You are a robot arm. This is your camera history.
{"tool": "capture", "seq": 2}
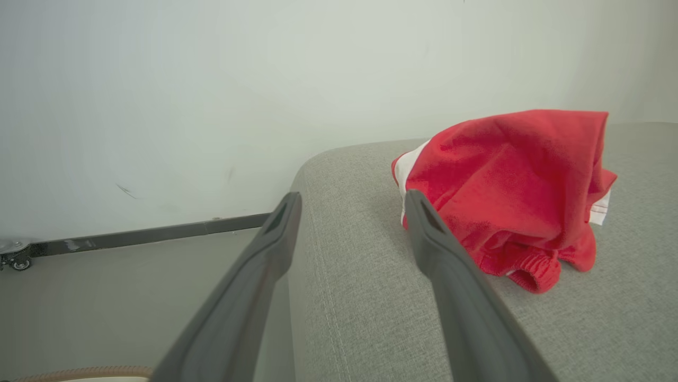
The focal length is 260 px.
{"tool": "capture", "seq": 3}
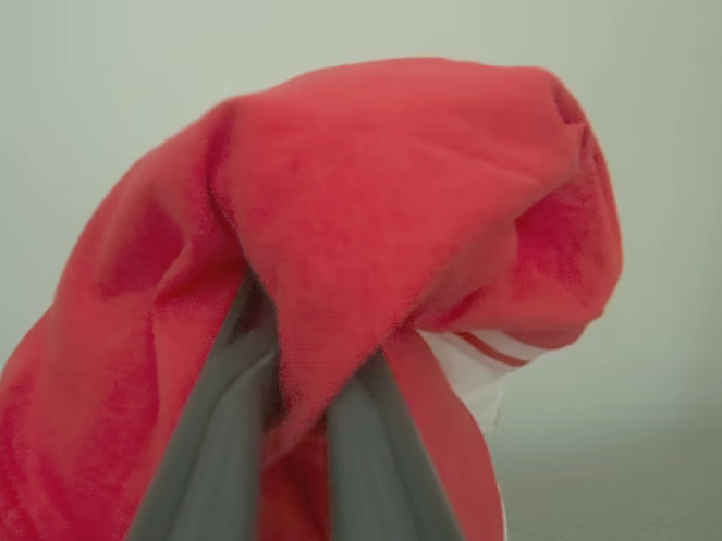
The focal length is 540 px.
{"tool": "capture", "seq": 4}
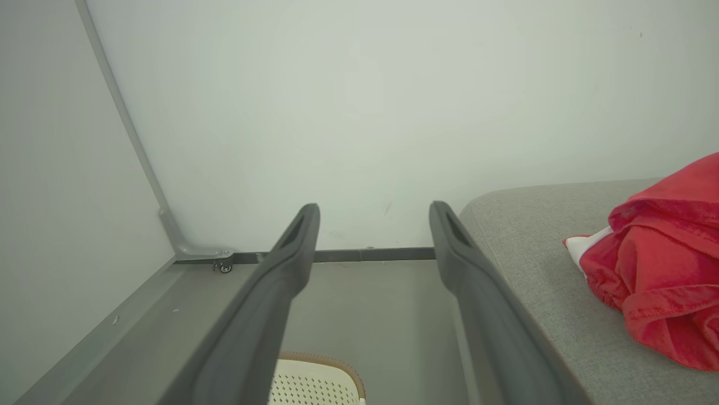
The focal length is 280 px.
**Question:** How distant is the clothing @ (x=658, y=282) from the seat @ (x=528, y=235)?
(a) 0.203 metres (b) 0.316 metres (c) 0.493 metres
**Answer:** a

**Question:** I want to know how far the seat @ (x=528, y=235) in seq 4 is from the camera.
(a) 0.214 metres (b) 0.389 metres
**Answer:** b

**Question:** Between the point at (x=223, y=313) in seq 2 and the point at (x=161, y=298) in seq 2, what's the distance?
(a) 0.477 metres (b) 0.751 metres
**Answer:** b

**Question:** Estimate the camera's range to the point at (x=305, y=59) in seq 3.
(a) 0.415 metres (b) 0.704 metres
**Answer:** b

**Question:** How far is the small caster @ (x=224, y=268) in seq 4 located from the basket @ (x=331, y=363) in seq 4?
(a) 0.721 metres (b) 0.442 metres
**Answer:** a

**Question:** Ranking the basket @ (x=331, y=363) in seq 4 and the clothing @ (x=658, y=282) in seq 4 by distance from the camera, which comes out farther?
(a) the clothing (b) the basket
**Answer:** b

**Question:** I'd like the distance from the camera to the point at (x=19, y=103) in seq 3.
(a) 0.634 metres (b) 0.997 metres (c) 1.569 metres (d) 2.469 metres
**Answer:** a

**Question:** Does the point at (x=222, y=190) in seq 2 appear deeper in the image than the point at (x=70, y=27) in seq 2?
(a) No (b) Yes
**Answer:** b

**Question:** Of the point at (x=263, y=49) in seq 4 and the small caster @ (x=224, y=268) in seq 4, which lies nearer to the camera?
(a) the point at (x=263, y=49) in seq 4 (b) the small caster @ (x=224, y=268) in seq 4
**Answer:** a

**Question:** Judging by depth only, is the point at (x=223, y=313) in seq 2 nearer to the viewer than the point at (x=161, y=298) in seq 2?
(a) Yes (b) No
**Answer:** a

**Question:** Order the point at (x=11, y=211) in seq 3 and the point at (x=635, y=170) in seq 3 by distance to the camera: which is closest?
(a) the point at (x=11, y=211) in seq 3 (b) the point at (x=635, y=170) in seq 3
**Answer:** a

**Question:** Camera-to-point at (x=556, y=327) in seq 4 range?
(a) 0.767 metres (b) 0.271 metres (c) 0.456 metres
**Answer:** b

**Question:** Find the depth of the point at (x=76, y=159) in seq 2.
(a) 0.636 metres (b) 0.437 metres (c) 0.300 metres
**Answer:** a

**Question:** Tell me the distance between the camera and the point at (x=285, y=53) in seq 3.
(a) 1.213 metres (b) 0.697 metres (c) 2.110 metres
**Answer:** b

